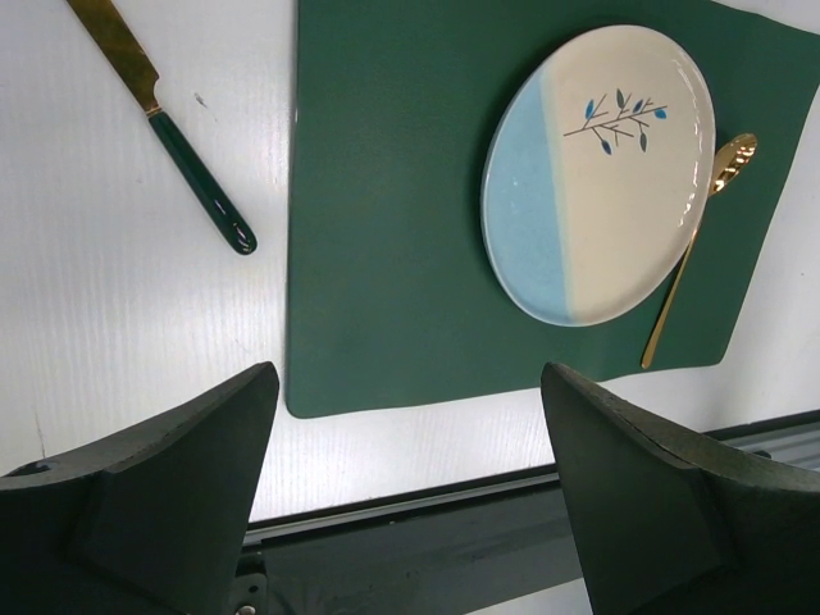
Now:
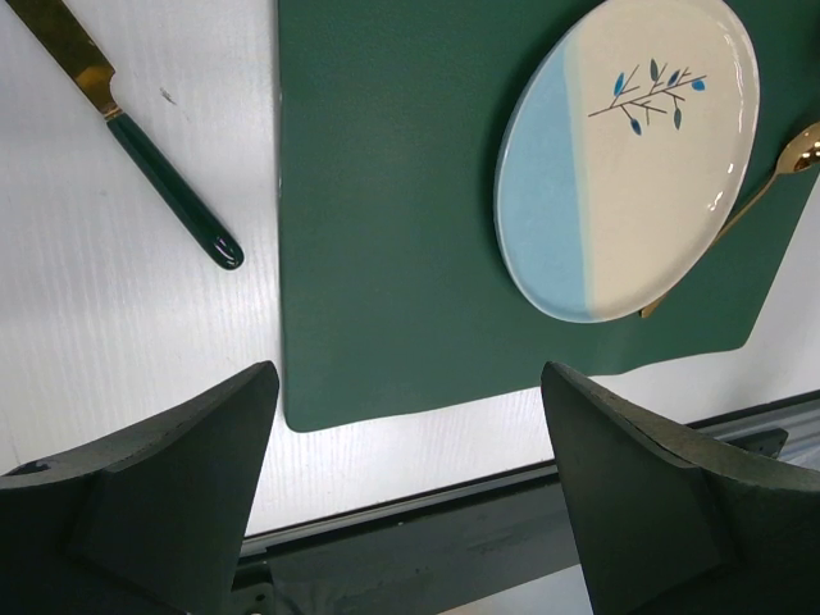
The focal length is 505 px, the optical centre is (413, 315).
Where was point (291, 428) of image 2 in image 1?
[292, 414]
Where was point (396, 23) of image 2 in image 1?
[396, 49]
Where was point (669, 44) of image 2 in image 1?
[632, 76]
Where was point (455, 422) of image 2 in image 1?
[446, 420]
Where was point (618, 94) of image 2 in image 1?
[589, 117]
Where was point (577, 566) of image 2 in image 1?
[567, 585]
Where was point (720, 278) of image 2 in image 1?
[693, 294]
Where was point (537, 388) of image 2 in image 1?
[527, 390]
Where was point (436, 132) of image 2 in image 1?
[429, 143]
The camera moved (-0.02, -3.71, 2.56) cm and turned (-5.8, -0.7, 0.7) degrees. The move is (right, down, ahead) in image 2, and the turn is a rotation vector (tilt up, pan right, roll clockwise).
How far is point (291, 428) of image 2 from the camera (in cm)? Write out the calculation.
Same point in image 1: (292, 414)
Lens distortion: small
With the camera's turn undone = (292, 414) rotated by (5.8, 0.7, -0.7) degrees = (301, 363)
Shift in y = 363 - 428 = -65 px
Pixels from centre = 363 - 315 = 48 px
Depth = (focal length · move down - pixels from centre · move ahead) / shift = (505 · (-3.71) - 48 · 2.56) / (-65) = (-1873.55 - 122.88) / (-65) = -1996.43 / (-65) = 30.7 cm
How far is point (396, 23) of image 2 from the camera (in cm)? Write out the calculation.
Same point in image 1: (396, 49)
Lens distortion: small
With the camera's turn undone = (396, 49) rotated by (5.8, 0.7, -0.7) degrees = (398, -20)
Shift in y = -20 - 23 = -43 px
Pixels from centre = -20 - 315 = -335 px
Depth = (focal length · move down - pixels from centre · move ahead) / shift = (505 · (-3.71) - (-335) · 2.56) / (-43) = (-1873.55 - (-857.6)) / (-43) = -1015.95 / (-43) = 23.6 cm
